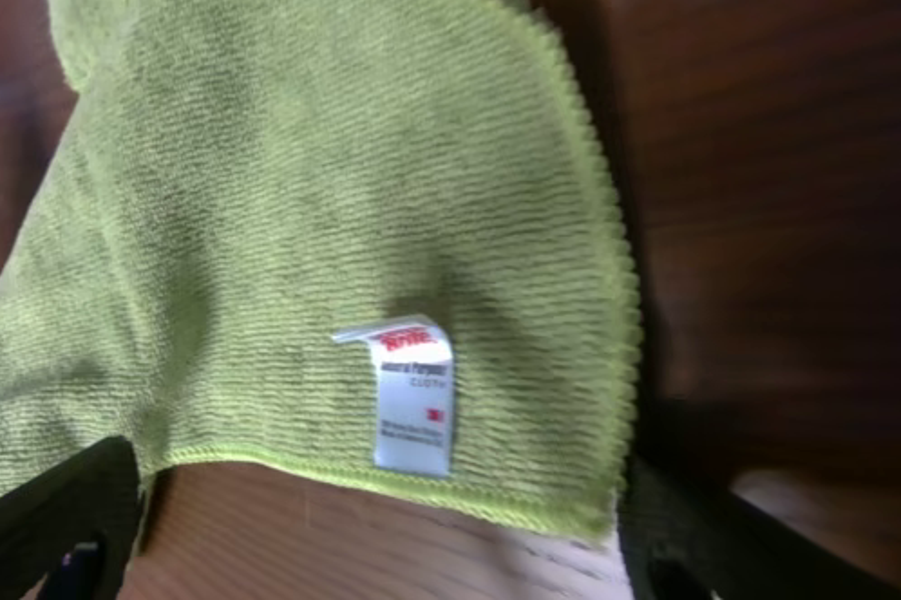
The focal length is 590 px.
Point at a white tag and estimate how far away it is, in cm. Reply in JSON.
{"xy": [409, 346], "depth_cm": 11.8}
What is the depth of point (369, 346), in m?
0.13
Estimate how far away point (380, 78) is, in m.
0.13
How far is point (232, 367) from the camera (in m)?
0.16
